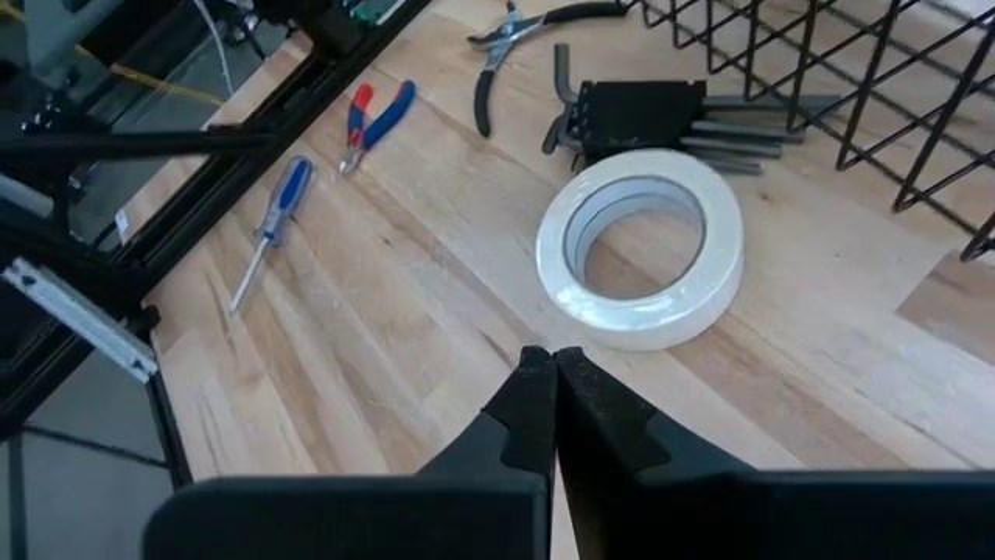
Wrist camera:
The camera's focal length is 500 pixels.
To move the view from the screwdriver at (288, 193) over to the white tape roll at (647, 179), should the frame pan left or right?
right
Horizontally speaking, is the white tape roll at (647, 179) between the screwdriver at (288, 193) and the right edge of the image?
yes
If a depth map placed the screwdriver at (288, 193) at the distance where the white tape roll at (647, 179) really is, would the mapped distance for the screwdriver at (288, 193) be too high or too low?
too low
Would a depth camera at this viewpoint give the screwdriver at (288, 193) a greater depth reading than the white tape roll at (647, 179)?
yes
